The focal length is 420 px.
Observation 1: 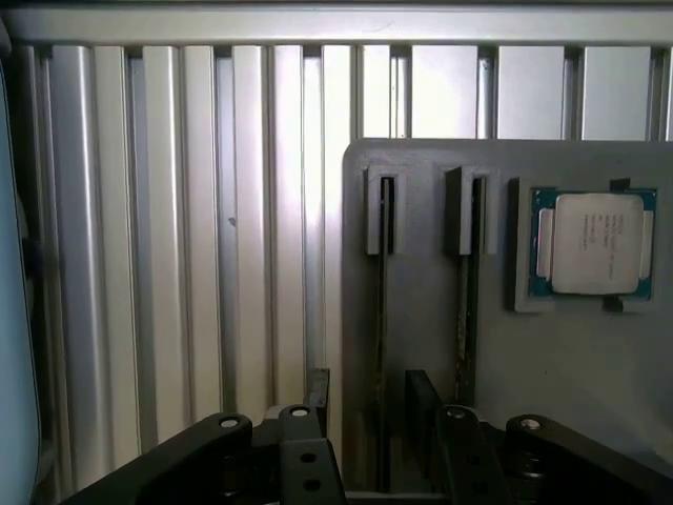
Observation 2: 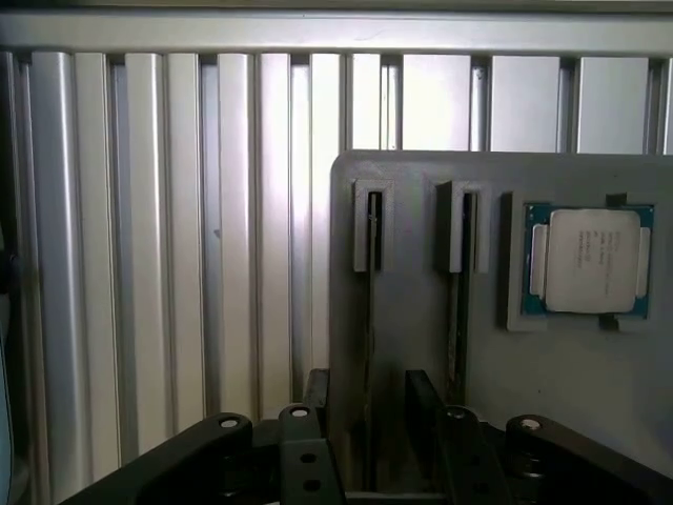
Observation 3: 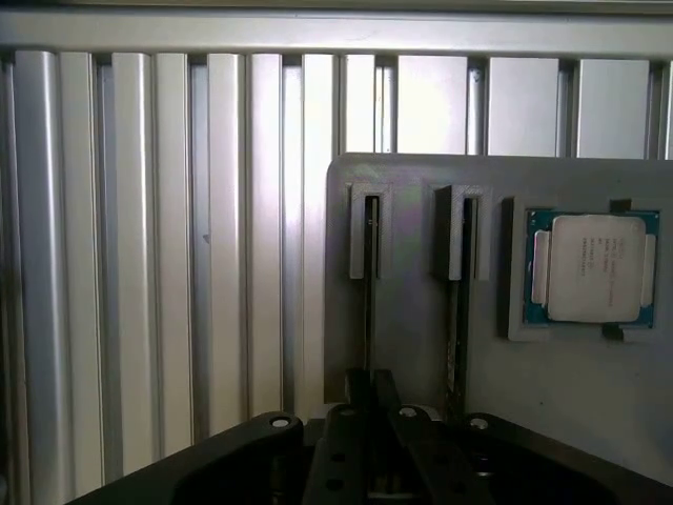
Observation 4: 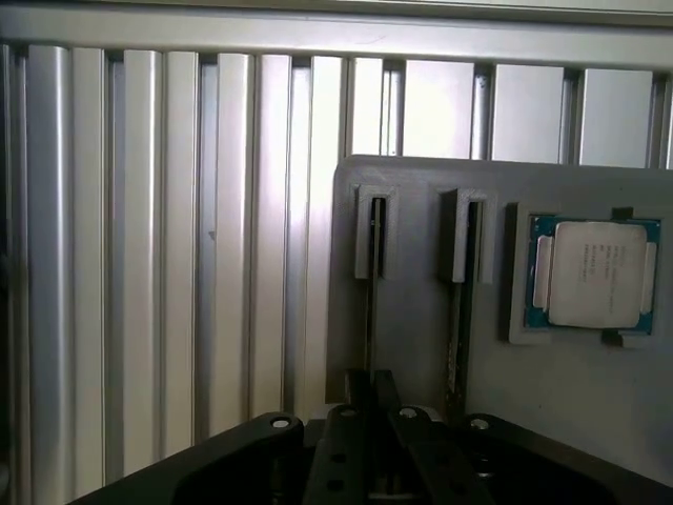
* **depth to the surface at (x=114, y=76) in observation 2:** 18.4 centimeters
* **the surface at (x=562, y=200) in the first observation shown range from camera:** 17.0 centimeters
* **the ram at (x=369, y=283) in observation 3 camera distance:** 16.8 centimeters
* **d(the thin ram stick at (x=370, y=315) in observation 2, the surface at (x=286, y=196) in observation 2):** 6.5 centimeters
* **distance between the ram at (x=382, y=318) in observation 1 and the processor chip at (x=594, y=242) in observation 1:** 9.5 centimeters
